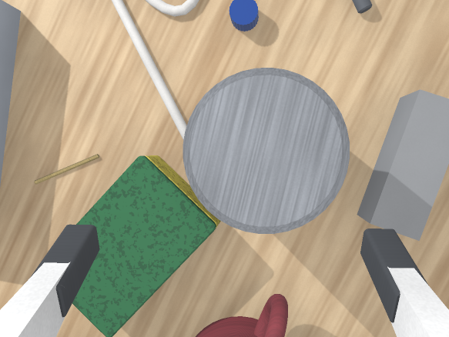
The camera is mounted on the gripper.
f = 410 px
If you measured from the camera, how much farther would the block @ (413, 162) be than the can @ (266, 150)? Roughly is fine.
6 centimetres

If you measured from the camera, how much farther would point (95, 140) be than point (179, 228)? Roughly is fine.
4 centimetres

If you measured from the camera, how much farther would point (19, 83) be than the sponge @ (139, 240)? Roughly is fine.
5 centimetres

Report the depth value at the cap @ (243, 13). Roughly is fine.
27 centimetres

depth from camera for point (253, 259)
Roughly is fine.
29 centimetres

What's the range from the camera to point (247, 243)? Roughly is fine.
29 centimetres

